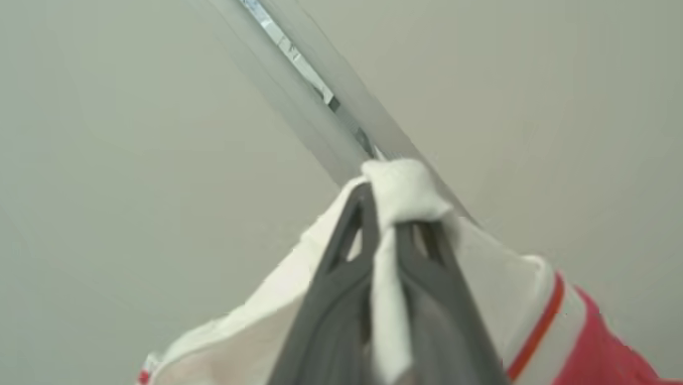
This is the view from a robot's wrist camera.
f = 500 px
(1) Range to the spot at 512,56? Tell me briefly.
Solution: Around 40.0 cm.
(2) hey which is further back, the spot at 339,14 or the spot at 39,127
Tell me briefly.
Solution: Looks like the spot at 39,127.
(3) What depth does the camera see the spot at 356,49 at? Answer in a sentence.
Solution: The camera is 45.3 cm from the spot at 356,49.
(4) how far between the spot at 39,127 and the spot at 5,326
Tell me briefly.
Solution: Close to 29.8 cm.
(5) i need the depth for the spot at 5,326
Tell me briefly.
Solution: Close to 70.1 cm.
